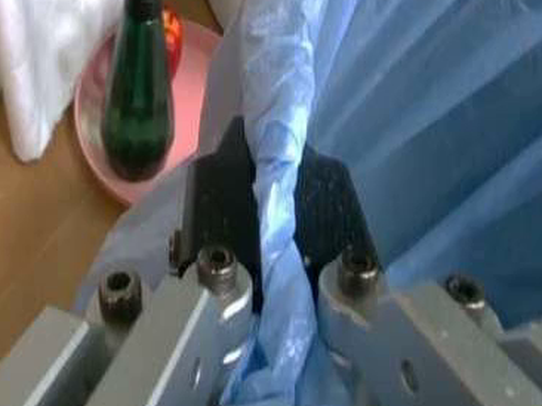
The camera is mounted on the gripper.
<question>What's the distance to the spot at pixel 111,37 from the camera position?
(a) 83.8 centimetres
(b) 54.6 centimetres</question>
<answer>(b) 54.6 centimetres</answer>
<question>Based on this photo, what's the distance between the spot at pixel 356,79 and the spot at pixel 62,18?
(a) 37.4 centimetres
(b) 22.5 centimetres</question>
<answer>(a) 37.4 centimetres</answer>
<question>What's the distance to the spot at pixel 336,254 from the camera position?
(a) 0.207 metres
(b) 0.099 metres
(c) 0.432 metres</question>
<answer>(b) 0.099 metres</answer>
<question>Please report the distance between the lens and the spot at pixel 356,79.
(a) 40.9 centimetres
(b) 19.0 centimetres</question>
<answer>(b) 19.0 centimetres</answer>
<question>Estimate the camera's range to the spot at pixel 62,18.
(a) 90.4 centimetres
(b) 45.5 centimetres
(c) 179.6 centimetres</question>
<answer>(b) 45.5 centimetres</answer>
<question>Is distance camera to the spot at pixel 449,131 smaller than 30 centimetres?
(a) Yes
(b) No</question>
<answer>(a) Yes</answer>
